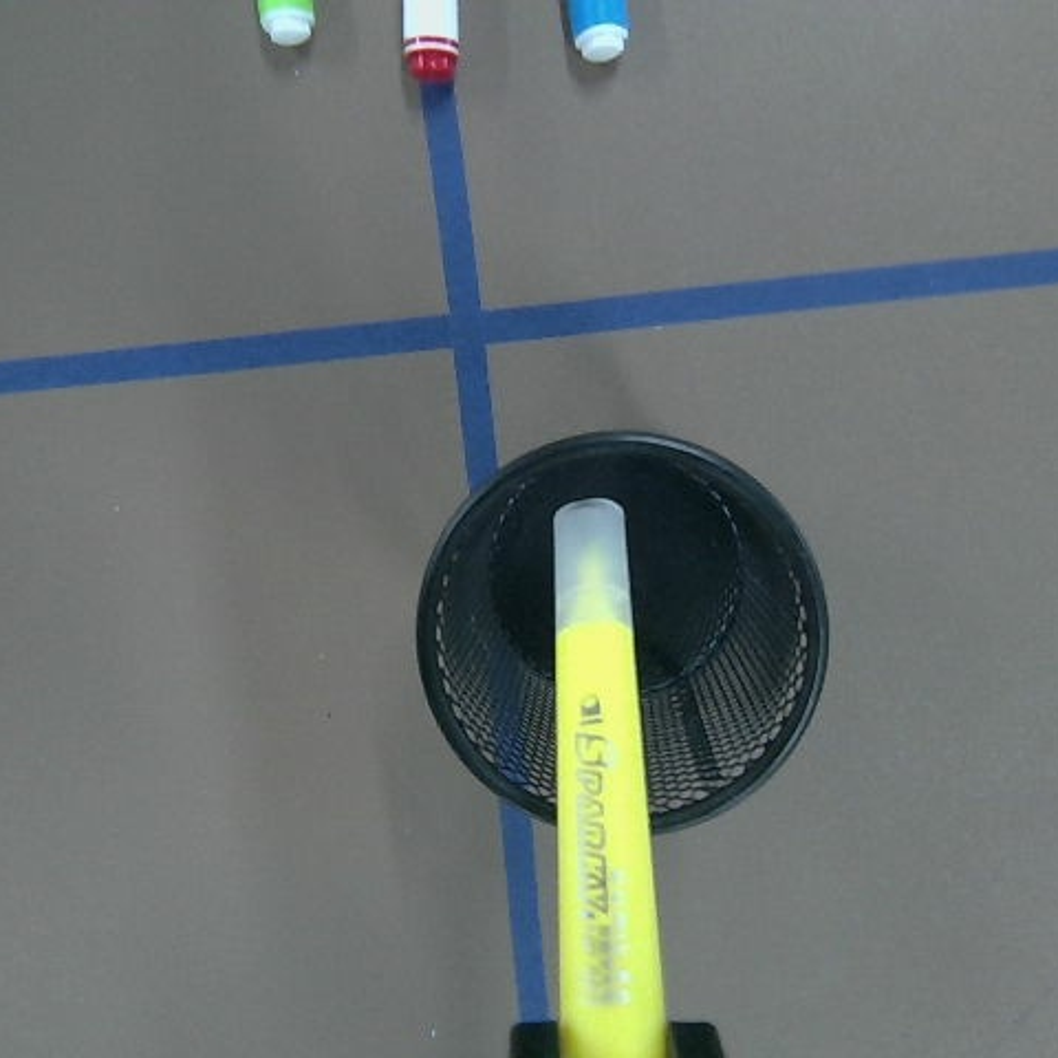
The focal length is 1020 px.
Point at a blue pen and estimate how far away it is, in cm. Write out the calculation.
Position in the image: (598, 38)
Edge pixels: (571, 31), (627, 31)
Size in the image = 627 − 571 = 56 px
Actual size ≈ 1.5 cm
Depth = focal length × actual size / size in the image = 1020 × 1.5 / 56 = 27.3 cm
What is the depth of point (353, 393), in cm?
31.5
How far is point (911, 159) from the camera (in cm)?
29.7
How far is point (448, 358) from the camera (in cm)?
31.2
